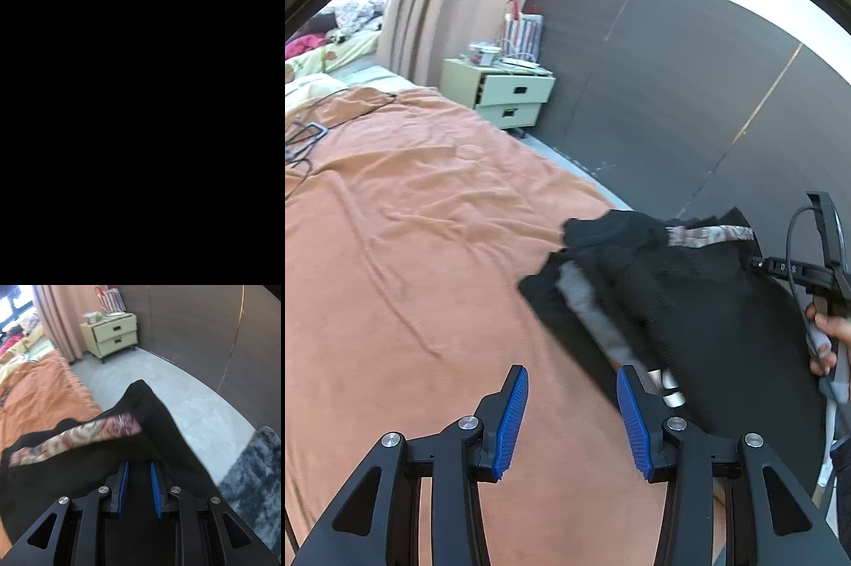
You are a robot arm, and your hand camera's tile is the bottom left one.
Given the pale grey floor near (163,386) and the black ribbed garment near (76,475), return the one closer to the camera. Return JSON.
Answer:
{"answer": "black ribbed garment"}
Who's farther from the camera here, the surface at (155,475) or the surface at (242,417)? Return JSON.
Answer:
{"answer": "surface at (242,417)"}
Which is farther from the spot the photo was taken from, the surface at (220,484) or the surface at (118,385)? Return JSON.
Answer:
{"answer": "surface at (118,385)"}
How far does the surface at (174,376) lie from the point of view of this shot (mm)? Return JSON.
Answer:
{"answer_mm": 1052}
